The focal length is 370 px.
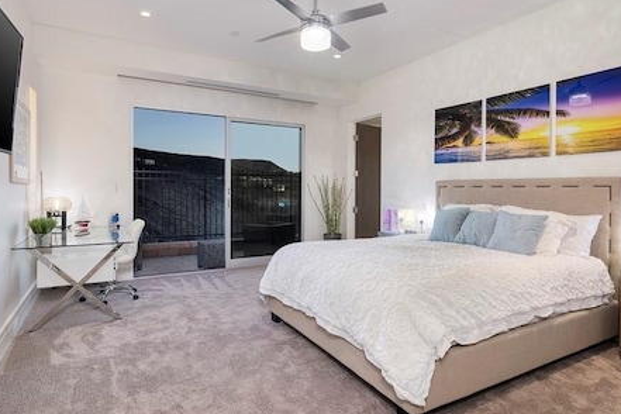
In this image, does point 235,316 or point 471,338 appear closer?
point 471,338

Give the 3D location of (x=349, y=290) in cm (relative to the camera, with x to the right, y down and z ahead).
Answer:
(25, 52, 233)

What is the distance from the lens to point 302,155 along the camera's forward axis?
6.47 meters

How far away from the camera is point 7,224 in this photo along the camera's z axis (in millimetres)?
3179

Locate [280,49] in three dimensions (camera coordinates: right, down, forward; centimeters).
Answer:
(-37, -200, 471)

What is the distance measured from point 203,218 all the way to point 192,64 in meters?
2.81

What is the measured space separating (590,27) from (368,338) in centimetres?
335

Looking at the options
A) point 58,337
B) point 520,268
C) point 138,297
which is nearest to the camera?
point 520,268

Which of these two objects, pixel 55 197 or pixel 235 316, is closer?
pixel 235 316

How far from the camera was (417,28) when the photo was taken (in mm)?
4022

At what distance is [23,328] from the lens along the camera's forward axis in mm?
3346

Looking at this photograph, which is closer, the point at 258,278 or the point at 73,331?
the point at 73,331

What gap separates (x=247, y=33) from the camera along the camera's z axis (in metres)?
4.21

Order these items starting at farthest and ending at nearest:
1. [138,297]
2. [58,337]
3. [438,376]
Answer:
[138,297] > [58,337] > [438,376]

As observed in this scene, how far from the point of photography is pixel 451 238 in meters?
3.62

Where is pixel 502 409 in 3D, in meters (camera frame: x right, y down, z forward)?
(1.07, 1.13, 2.10)

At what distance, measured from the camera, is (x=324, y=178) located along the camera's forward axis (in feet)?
21.7

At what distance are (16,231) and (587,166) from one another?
520cm

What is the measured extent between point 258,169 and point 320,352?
392 cm

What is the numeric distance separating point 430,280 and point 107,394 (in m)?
2.02

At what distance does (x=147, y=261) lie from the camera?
20.8 feet

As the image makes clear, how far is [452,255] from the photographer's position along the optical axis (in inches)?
112

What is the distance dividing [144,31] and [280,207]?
3332 mm
